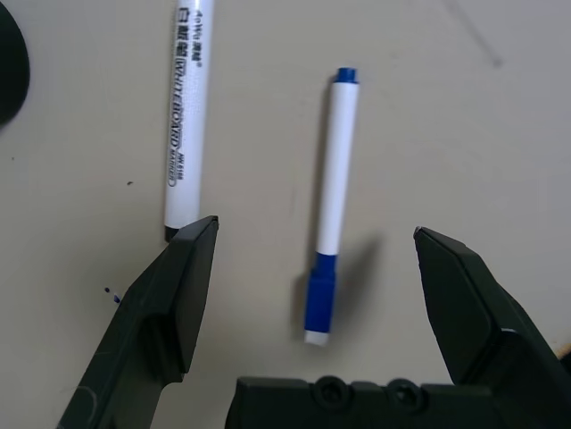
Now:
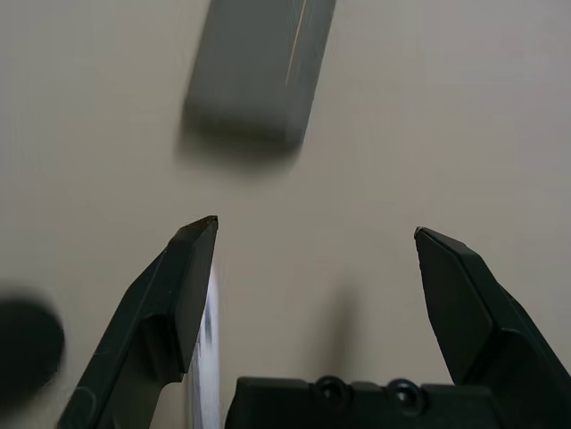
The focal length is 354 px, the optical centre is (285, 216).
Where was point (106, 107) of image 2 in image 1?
out of view
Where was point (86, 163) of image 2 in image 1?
out of view
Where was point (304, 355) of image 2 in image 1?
[309, 101]
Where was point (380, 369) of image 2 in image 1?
[395, 128]
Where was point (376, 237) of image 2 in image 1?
out of view
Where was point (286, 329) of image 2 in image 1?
[293, 67]
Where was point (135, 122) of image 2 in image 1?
out of view
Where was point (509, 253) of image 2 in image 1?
out of view
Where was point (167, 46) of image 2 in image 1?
out of view
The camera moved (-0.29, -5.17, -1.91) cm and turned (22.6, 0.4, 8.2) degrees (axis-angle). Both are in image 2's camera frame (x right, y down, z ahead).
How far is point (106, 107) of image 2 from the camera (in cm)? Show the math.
In image 1: out of view, so can't triangulate
Depth ≈ 17.9 cm
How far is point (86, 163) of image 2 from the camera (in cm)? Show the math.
In image 1: out of view, so can't triangulate
Depth ≈ 17.7 cm
